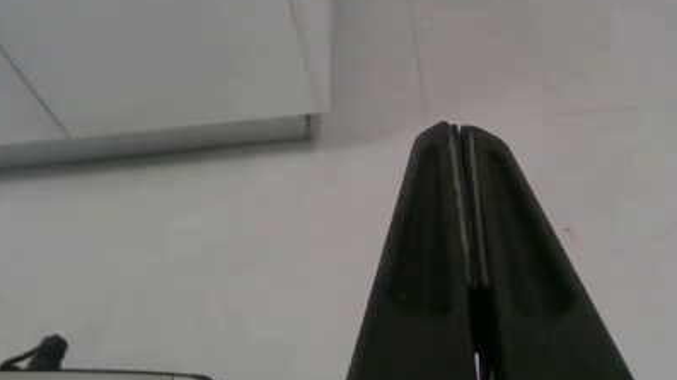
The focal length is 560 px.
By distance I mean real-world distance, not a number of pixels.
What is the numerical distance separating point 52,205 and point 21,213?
47mm

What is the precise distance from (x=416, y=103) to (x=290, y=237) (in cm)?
35.0

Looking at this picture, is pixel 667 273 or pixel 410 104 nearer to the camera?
pixel 667 273

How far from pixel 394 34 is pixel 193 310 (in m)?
0.67

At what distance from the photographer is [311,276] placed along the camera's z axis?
82.7 centimetres

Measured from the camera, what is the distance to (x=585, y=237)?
802 mm

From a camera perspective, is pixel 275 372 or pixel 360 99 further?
pixel 360 99

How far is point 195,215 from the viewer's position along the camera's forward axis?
0.93m

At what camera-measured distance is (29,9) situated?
740 millimetres

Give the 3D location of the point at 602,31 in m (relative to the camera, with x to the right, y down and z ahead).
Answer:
(0.552, -0.331, 1.088)

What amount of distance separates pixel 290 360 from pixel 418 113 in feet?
1.59

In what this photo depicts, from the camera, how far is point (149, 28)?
2.513 feet

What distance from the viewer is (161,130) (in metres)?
0.98

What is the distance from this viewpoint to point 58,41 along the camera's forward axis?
78.0 cm

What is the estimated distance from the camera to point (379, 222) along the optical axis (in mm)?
869

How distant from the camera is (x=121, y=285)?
86.4cm

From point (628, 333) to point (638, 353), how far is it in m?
0.03

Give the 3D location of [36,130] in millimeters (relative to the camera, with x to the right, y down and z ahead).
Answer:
(-455, -92, 912)

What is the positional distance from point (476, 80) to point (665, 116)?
0.35 m

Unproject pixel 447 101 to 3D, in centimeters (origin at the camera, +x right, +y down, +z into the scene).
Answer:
(20.3, -16.3, 101.5)

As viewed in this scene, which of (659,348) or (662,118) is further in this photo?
(662,118)
